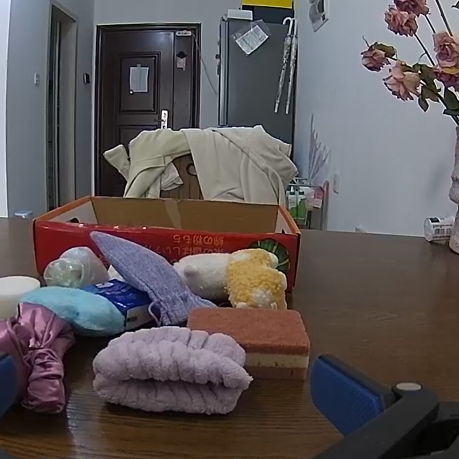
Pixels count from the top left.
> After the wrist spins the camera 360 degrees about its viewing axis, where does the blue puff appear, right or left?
left
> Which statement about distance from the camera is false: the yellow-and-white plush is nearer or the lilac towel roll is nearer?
the yellow-and-white plush is nearer
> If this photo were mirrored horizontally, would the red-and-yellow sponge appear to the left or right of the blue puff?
left
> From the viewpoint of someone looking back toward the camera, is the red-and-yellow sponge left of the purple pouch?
yes
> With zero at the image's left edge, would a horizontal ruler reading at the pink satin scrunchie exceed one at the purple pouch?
no
